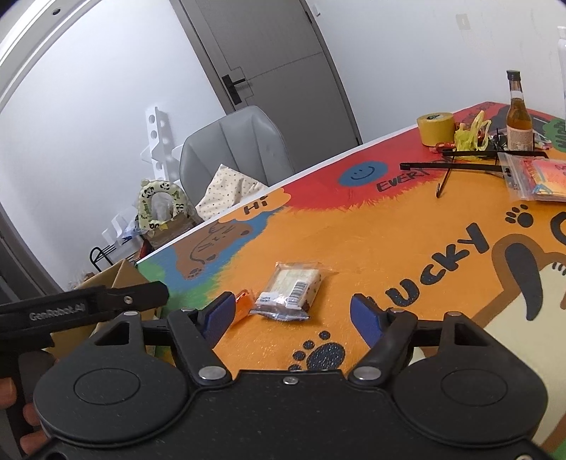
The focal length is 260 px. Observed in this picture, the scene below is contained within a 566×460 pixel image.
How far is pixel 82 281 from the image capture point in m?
1.985

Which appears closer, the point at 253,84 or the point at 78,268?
the point at 253,84

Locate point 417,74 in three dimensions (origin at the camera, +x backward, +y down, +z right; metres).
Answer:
(-0.903, -0.698, 0.558)

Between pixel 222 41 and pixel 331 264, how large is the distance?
1.912m

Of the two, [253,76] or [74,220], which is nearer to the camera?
[253,76]

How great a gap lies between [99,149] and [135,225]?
0.718 m

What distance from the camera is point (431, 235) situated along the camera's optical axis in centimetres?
28.1

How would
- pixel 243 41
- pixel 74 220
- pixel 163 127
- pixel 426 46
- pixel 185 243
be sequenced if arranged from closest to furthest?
1. pixel 185 243
2. pixel 426 46
3. pixel 243 41
4. pixel 163 127
5. pixel 74 220

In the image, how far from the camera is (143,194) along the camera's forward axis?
1.567m

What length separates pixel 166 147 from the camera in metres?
1.741

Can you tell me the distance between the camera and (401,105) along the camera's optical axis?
46.68 inches

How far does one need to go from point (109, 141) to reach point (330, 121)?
1775 millimetres

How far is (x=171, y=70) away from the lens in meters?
1.516

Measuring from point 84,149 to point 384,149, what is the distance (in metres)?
2.237

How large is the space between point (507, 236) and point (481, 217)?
46 millimetres

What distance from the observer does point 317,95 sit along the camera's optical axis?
1.818 metres

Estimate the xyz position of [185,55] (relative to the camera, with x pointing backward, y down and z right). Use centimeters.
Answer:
(-148.6, -128.8, -75.4)

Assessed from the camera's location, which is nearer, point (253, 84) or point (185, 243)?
point (185, 243)

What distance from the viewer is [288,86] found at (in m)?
1.751

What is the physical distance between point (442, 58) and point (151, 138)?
6.073ft

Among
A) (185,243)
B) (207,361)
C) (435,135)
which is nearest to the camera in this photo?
(207,361)

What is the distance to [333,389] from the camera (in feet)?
0.172

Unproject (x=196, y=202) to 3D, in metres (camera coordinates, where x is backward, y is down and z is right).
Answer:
(-1.079, -0.133, -0.395)
